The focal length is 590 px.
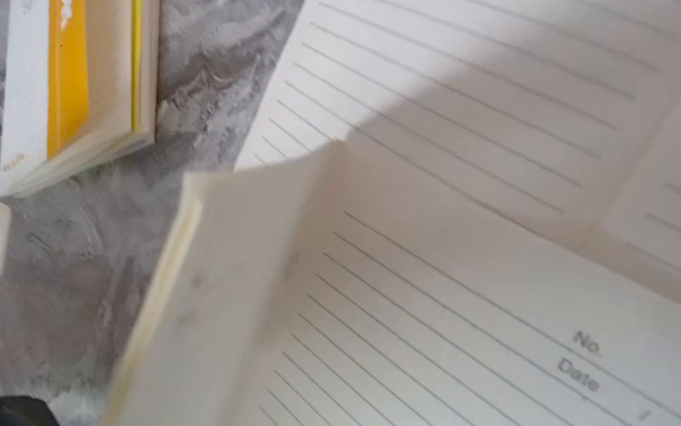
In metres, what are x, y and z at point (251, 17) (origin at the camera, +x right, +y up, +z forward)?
(-0.046, 0.090, 0.286)

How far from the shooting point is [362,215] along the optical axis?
0.232 meters

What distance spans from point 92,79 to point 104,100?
0.022 meters

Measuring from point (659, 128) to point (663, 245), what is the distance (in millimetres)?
29

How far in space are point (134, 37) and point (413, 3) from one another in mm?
161

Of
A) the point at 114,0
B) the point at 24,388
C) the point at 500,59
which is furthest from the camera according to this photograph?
the point at 24,388

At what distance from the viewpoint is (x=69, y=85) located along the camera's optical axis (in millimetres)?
301

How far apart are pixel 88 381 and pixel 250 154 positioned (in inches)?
6.43

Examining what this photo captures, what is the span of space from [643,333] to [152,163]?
0.233 m

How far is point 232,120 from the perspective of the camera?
0.281 meters

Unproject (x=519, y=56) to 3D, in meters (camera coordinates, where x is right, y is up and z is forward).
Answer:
(0.053, 0.047, 0.209)

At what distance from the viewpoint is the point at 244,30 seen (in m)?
0.287

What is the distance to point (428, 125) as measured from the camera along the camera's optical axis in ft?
0.732

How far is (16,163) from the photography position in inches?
13.50

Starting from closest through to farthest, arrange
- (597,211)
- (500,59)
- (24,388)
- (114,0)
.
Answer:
(597,211) → (500,59) → (114,0) → (24,388)

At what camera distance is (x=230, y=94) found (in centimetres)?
28.5

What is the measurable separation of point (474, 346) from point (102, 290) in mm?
217

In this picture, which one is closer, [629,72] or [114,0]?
[629,72]

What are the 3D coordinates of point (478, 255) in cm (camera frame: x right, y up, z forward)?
(4.0, -1.3, 20.7)

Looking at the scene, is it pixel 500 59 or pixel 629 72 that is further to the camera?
pixel 500 59

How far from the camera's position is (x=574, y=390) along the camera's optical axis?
0.611 feet

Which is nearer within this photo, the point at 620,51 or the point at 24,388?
the point at 620,51

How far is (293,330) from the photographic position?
0.242 m
